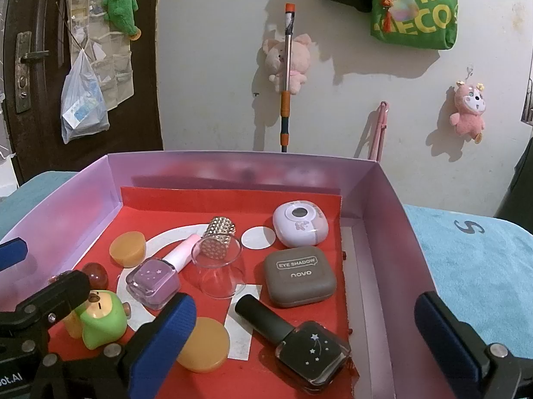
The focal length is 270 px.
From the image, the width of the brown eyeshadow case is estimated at 0.049 metres.
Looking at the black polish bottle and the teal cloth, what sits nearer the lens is the black polish bottle.
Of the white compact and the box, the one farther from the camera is the white compact.
